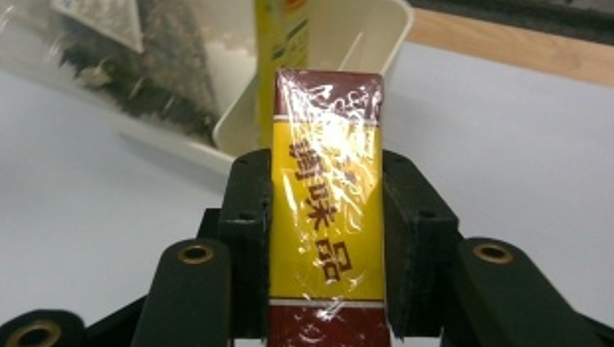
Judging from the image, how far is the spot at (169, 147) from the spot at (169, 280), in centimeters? About 27.9 centimeters.
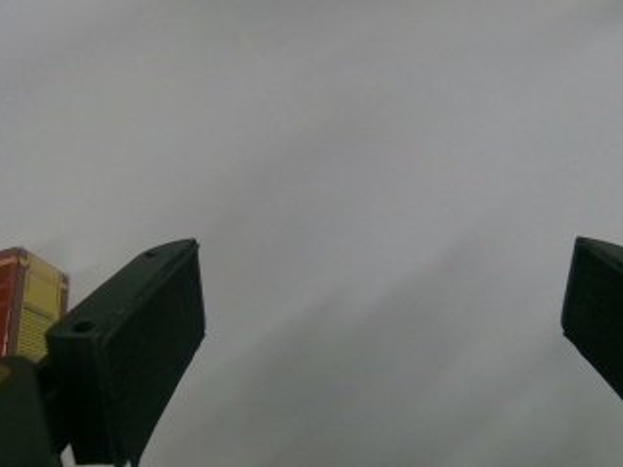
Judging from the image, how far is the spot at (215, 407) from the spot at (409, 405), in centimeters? About 5.8 centimeters.
